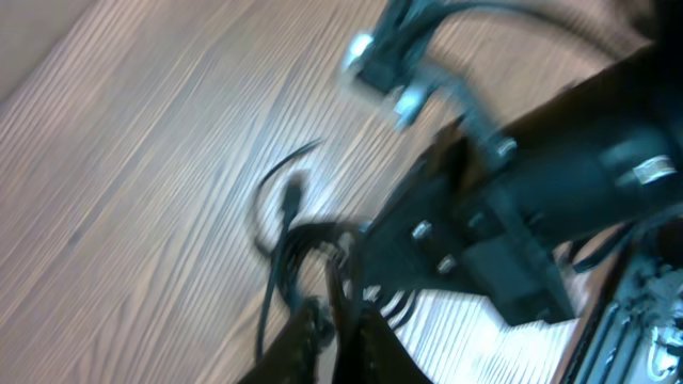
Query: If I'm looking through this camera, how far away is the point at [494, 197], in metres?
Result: Its depth is about 0.124 metres.
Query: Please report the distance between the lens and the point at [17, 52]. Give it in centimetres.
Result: Looks like 39.7 centimetres.
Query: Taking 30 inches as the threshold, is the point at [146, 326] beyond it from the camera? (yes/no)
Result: no
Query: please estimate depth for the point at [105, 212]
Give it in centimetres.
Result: Looks like 40.1 centimetres.
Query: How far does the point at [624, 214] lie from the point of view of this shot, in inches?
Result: Roughly 4.8 inches from the viewpoint.
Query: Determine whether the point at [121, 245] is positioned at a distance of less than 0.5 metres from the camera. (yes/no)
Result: yes
